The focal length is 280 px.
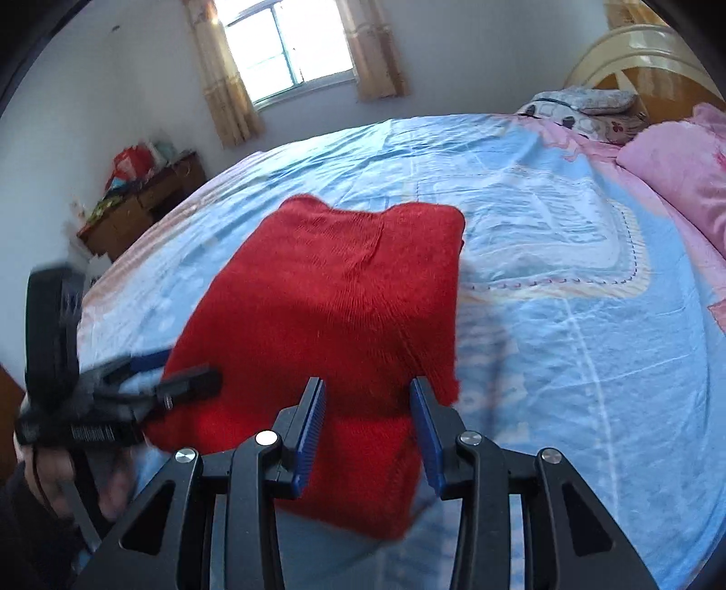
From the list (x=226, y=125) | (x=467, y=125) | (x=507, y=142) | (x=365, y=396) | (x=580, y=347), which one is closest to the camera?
(x=365, y=396)

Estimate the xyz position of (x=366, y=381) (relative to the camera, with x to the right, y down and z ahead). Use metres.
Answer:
(0.001, 0.030, 0.122)

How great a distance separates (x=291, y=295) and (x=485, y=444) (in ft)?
0.43

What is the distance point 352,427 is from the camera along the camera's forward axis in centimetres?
11.6

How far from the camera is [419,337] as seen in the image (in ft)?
0.42

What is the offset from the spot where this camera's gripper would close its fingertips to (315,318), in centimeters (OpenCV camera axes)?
(-2.7, -3.4, 1.5)

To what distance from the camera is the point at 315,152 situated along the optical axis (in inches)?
29.88

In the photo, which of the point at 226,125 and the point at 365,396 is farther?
the point at 226,125

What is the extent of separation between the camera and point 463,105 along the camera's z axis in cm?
144.6

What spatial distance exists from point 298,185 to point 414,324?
48.6cm

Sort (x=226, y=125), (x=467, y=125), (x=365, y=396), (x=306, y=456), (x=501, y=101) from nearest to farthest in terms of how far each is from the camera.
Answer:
(x=306, y=456)
(x=365, y=396)
(x=467, y=125)
(x=501, y=101)
(x=226, y=125)

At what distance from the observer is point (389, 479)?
0.10m

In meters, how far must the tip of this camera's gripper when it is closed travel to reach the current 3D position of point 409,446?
0.03

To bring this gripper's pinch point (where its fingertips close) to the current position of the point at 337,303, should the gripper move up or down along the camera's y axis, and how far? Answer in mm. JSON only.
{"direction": "up", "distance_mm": 42}

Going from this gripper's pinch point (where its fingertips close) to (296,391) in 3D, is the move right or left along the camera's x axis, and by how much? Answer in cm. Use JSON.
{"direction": "left", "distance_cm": 3.4}

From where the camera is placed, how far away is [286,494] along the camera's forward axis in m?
0.06

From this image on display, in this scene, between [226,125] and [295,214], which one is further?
[226,125]

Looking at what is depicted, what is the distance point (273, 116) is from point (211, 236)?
6.350ft

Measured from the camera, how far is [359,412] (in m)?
0.12

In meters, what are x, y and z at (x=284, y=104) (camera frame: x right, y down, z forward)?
(-0.607, -1.591, 1.617)

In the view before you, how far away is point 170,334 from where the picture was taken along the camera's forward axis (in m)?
0.27

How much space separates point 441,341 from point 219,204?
687 mm

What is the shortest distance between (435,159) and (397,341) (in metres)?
0.45

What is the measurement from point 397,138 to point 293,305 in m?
0.72

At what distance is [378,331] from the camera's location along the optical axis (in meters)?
0.13

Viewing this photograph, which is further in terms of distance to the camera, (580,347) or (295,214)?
(295,214)

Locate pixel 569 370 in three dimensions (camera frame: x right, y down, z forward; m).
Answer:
(0.125, 0.034, 0.134)
